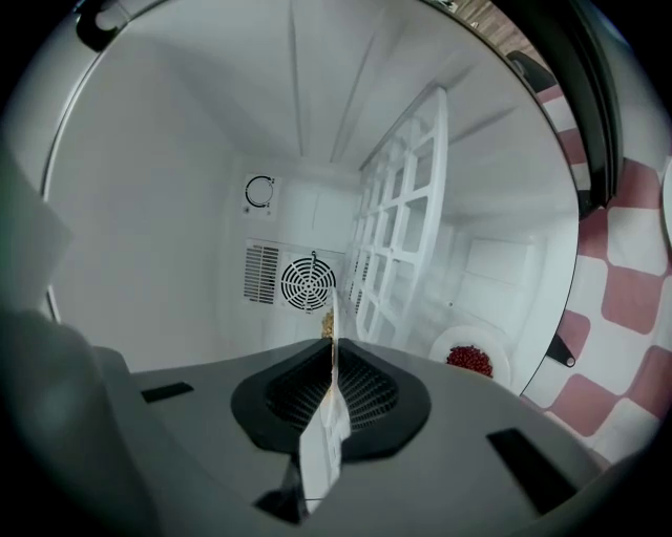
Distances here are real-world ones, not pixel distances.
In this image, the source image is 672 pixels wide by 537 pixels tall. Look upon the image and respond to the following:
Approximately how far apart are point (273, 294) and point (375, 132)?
23.4 centimetres

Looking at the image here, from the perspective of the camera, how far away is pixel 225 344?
8.61 inches

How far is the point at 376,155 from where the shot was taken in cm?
14.8

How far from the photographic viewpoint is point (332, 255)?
0.745 ft

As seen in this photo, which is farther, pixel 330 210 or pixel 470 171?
pixel 330 210

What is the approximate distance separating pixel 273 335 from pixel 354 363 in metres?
0.202

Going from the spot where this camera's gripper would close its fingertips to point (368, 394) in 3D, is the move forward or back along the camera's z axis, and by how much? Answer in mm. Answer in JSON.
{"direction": "back", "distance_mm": 35}

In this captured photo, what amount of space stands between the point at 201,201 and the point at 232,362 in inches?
6.41

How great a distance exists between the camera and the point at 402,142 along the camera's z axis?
102 mm

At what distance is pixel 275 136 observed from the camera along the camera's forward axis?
13.8 cm

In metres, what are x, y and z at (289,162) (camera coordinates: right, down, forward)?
(-0.064, -0.138, 0.188)

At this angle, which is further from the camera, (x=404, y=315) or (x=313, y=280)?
(x=313, y=280)

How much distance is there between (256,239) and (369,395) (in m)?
0.218

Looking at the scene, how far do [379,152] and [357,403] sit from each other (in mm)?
211

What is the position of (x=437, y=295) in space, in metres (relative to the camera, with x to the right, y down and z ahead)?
(0.195, 0.060, 0.277)

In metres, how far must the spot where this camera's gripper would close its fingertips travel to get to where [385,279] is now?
0.060

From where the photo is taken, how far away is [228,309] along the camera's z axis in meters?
0.217

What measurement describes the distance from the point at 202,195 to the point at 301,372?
189 millimetres

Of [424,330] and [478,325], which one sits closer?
[478,325]

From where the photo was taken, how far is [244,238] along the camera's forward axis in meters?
0.206

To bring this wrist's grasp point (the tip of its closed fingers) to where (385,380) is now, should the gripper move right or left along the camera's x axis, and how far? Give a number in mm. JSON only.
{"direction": "right", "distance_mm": 30}

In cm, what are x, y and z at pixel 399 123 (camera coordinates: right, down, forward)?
(4.8, -11.0, 9.5)

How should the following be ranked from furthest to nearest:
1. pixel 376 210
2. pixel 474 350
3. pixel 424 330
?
1. pixel 424 330
2. pixel 474 350
3. pixel 376 210

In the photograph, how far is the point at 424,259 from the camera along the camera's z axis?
2.71 inches

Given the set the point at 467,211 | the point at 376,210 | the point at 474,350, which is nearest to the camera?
the point at 376,210

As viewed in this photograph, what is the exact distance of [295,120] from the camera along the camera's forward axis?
0.110 meters

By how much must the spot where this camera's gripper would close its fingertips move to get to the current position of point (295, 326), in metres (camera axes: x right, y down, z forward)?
(-0.060, 0.047, 0.135)
